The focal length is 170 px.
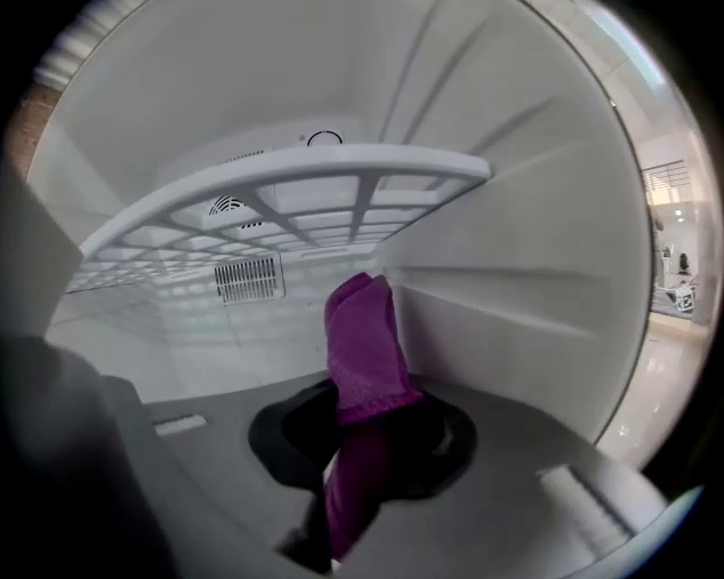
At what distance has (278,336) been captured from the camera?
202 millimetres

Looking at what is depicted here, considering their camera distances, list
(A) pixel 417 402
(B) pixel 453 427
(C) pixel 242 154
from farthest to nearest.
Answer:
1. (C) pixel 242 154
2. (A) pixel 417 402
3. (B) pixel 453 427

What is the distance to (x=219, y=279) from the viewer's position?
18.6cm

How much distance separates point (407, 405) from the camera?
0.07 m

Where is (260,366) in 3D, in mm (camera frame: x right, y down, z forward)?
(-135, 103, 202)

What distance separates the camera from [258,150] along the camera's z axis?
0.559 feet

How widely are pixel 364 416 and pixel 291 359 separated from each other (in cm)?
16.4

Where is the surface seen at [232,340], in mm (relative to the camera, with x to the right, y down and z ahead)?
(-174, 69, 196)

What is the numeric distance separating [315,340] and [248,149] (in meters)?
0.27

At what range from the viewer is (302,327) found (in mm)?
204

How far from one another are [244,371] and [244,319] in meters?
0.08

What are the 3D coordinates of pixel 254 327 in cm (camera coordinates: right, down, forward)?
(-13.8, 4.8, 19.8)

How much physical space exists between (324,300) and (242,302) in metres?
0.11

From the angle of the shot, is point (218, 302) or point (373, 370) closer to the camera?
point (373, 370)

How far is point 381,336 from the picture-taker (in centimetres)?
9.5

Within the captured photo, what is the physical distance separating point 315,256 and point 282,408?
6.39 inches

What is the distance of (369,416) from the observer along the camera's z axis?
0.07 metres

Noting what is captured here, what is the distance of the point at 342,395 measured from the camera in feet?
0.27

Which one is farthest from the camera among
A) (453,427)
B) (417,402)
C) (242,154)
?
(242,154)

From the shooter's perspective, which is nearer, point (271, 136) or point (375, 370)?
point (375, 370)

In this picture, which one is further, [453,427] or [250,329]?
[250,329]

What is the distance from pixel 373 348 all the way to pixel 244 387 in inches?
9.15

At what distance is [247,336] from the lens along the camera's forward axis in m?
0.20
